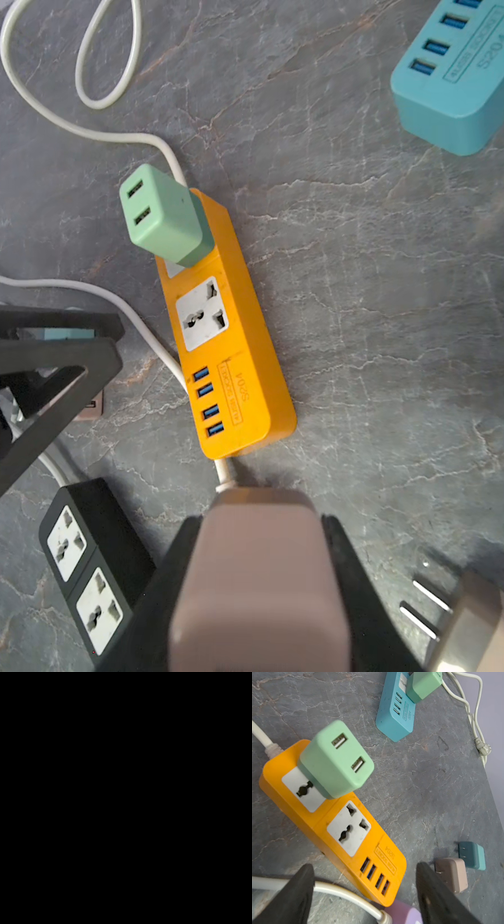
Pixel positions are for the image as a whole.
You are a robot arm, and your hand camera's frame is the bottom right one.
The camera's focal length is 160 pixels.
Question: Which way is the orange strip near <327, 812>, left or right of the gripper jaws?
Answer: left

Question: Horizontal and vertical move so the jaws point at the green plug near <336, 759>? Give it in centimetres. Just the number. Use signs: + is right and up.
Answer: [-1.4, 5.7]

Question: Let me know the depth of the orange strip near <327, 812>. Give it in centimetres. Just the number.
Answer: 13.2

